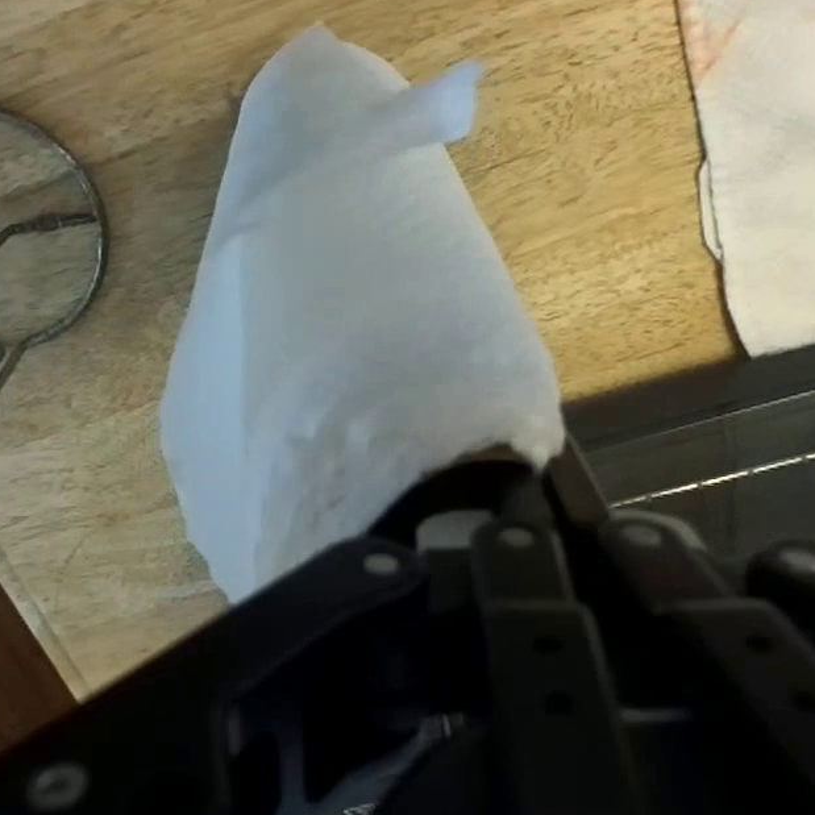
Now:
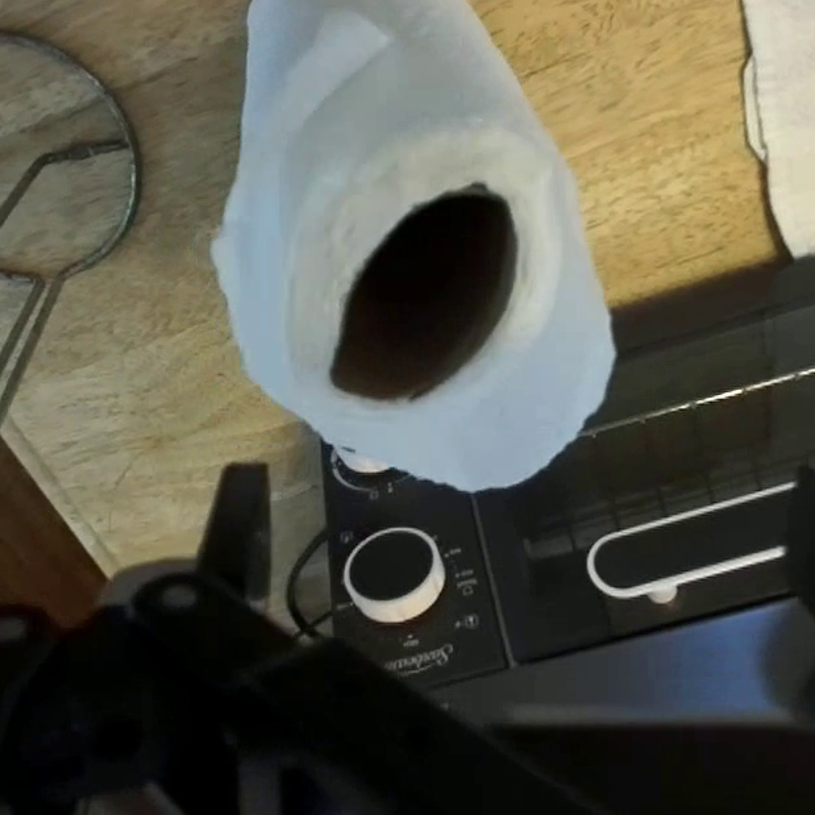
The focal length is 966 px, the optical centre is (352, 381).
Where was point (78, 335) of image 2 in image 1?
[35, 406]
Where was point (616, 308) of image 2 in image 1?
[576, 401]
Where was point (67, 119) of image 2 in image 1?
[38, 191]
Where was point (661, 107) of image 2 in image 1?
[620, 204]
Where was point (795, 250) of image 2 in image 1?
[752, 349]
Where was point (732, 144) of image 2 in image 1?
[689, 243]
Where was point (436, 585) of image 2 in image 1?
hidden
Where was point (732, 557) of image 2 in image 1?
hidden
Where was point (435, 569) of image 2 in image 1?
hidden
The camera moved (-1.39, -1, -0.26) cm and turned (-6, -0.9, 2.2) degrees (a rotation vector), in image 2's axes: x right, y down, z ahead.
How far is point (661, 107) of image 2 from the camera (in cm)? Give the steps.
Same point in image 1: (620, 204)
Lens distortion: small
Corrected for the turn = (620, 204) rotated by (6, 0.9, -2.2) degrees = (634, 85)
Disparity in x = 634 - 661 = -27 px
Pixels from centre = 634 - 352 = 282 px
Depth = (focal length * move right - pixels from centre * move ahead) / disparity = (966 * (-1.39) - 282 * (-0.26)) / (-27) = (-1342.74 - (-73.32)) / (-27) = -1269.42 / (-27) = 47.0 cm
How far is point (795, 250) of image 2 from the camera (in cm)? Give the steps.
Same point in image 1: (752, 349)
Lens distortion: small
Corrected for the turn = (752, 349) rotated by (6, 0.9, -2.2) degrees = (770, 231)
Disparity in x = 770 - 795 = -25 px
Pixels from centre = 770 - 352 = 418 px
Depth = (focal length * move right - pixels from centre * move ahead) / disparity = (966 * (-1.39) - 418 * (-0.26)) / (-25) = (-1342.74 - (-108.68)) / (-25) = -1234.06 / (-25) = 49.4 cm
